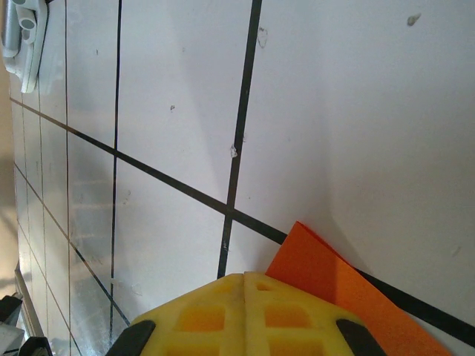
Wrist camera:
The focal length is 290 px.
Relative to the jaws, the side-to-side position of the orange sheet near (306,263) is 0.016m to the right.
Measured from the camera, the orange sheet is 0.078m away.
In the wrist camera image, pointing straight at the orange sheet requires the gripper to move up.
